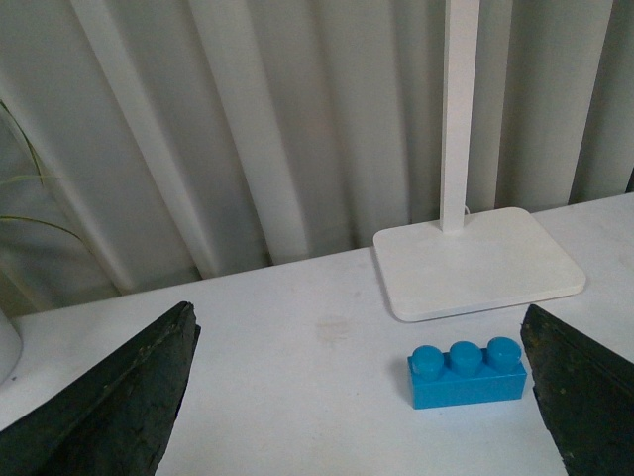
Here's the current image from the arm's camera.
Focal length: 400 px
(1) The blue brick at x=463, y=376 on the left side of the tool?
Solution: No
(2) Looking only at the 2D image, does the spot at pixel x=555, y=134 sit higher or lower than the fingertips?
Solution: Higher
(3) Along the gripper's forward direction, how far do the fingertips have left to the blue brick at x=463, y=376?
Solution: About 15.9 centimetres
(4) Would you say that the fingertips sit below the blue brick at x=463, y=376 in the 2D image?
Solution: No
